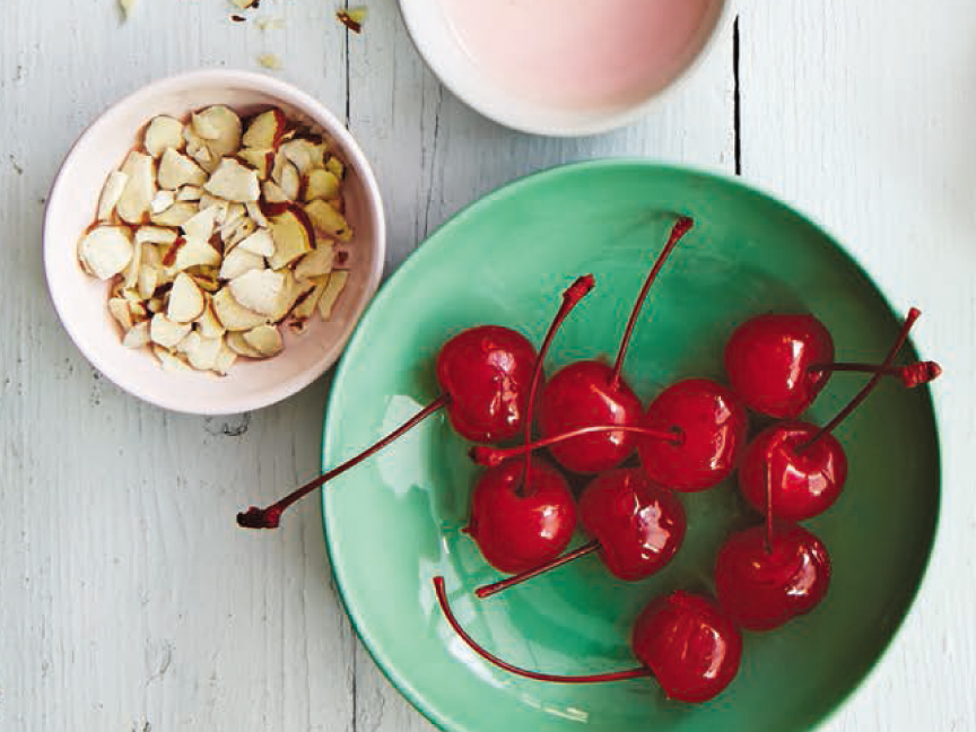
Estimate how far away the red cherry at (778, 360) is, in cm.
86.4
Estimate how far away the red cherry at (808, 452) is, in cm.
86.2
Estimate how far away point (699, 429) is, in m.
0.862
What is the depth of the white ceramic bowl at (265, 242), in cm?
86.7
